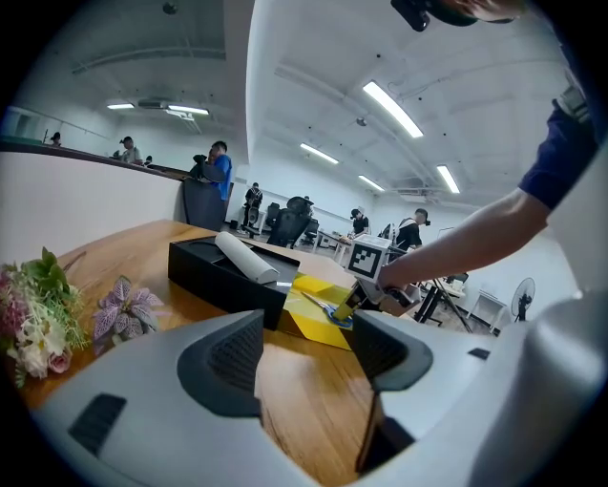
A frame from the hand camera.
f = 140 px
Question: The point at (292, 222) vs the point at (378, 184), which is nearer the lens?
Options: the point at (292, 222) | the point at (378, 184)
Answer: the point at (292, 222)

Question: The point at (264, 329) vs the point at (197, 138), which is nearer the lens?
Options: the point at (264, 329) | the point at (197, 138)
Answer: the point at (264, 329)

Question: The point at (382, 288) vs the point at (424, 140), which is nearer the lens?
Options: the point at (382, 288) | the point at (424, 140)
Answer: the point at (382, 288)

